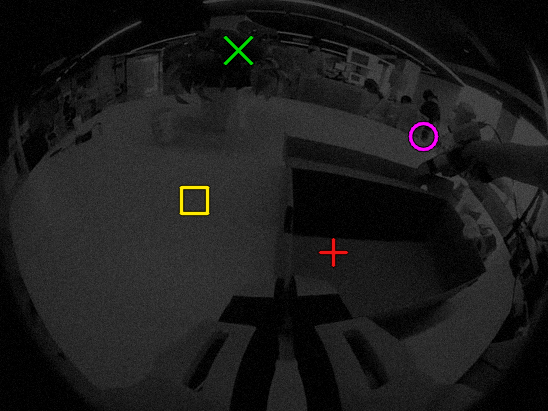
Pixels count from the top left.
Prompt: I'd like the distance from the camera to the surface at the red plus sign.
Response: About 221 millimeters

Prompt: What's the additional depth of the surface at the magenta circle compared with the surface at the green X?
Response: About 2148 millimeters

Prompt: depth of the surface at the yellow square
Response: About 260 millimeters

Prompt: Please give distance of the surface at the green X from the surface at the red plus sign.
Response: About 442 millimeters

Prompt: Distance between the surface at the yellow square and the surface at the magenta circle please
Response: About 3696 millimeters

